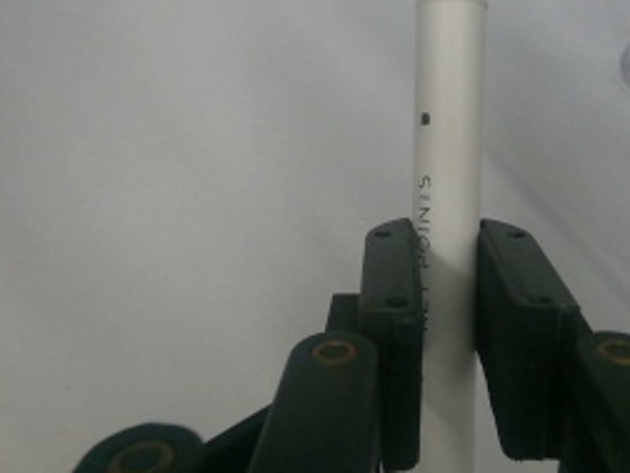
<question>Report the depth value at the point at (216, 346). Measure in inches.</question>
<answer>Around 6.3 in.</answer>
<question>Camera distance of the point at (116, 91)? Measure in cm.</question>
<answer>Somewhere near 17.1 cm.</answer>
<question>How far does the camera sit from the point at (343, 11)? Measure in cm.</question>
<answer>I'd estimate 16.3 cm.</answer>
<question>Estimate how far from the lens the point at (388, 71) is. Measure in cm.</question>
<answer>Its depth is about 16.0 cm.</answer>
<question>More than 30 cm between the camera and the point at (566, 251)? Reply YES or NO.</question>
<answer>NO.</answer>
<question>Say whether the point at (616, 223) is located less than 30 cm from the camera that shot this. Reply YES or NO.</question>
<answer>YES.</answer>
